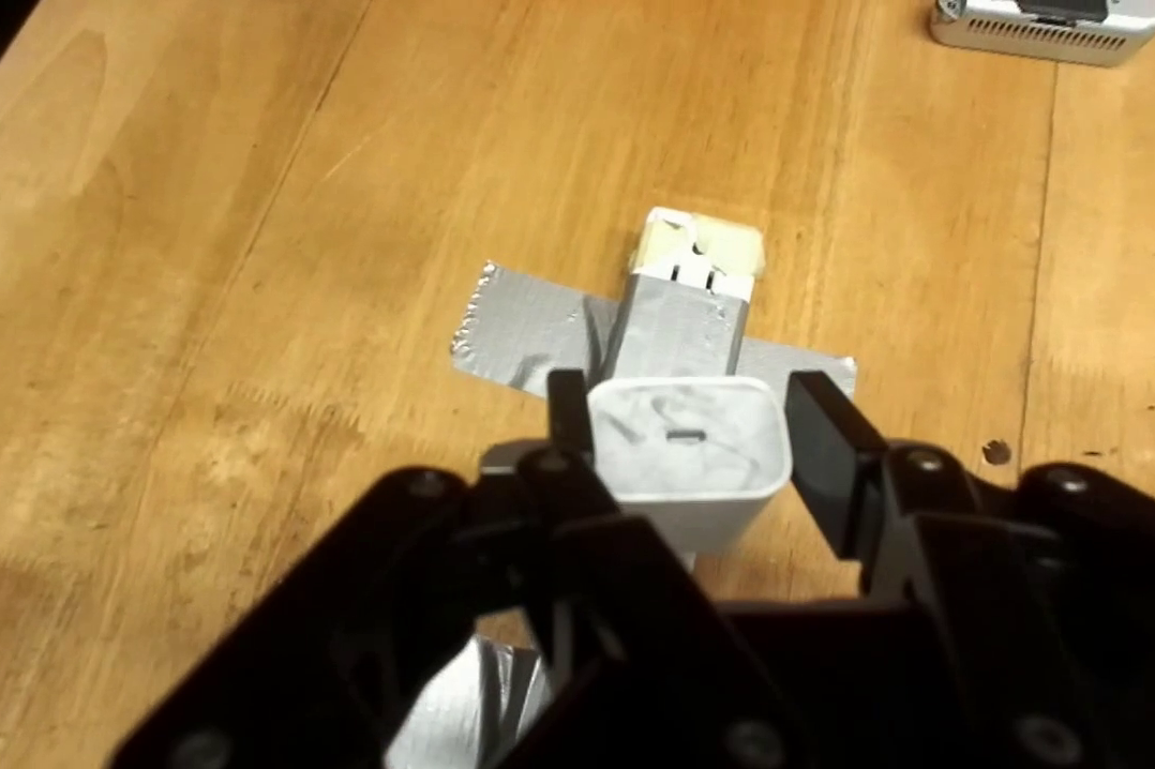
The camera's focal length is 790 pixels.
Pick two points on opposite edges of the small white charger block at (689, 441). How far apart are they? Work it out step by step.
Actual size ≈ 4.1 cm
Edge pixels: (684, 377), (700, 552)
Size in the image = √((700 − 684)² + (552 − 377)²) = 176 px
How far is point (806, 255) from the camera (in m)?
0.317
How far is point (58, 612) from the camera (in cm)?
27.2
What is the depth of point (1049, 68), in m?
0.348
